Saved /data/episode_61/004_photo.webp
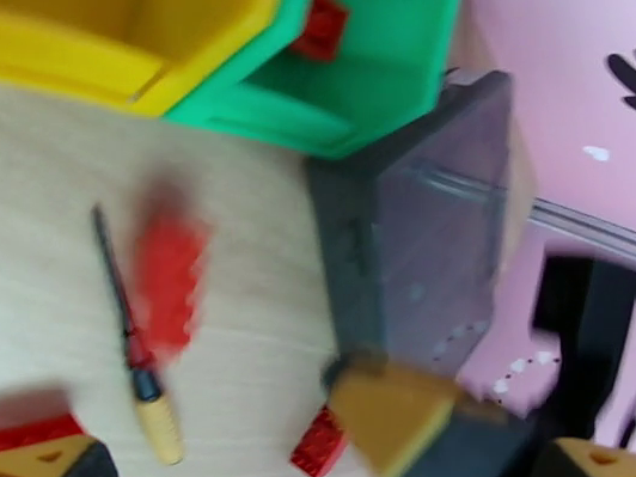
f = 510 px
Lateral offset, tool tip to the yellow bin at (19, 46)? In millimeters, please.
left by 94
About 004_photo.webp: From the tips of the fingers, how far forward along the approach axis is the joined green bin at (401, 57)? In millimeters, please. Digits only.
204
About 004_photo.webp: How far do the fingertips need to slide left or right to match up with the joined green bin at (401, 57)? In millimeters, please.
right by 41
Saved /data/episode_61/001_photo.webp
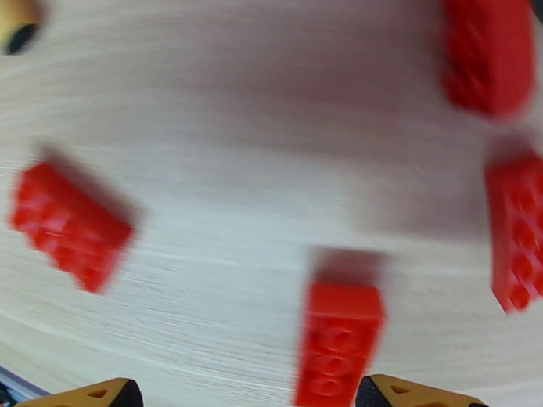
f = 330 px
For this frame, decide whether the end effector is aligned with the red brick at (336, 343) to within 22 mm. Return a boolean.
False
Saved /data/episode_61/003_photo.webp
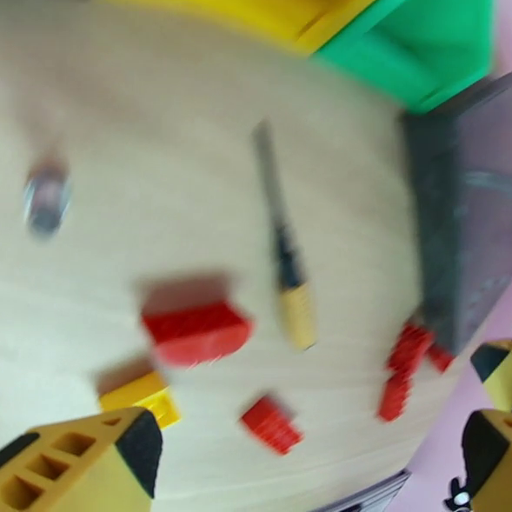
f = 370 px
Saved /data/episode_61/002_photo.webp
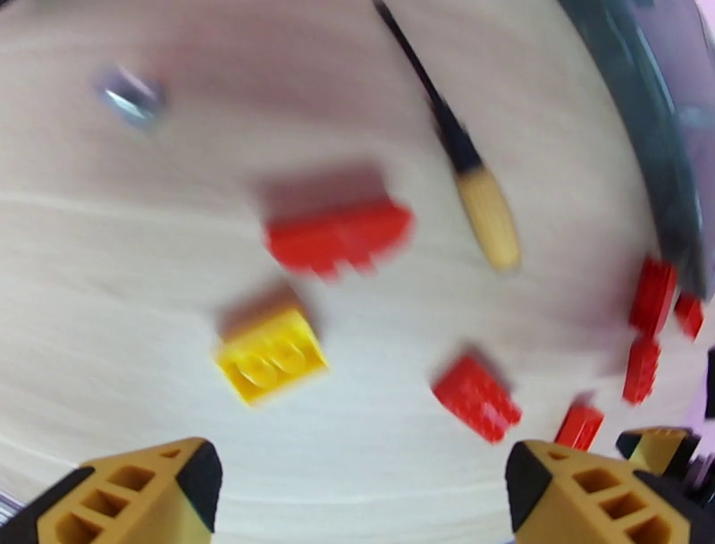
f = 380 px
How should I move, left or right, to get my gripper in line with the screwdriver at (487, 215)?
right
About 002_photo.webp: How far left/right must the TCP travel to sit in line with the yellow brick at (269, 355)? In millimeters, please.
left by 44
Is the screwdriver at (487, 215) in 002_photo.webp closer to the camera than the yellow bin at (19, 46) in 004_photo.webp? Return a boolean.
False
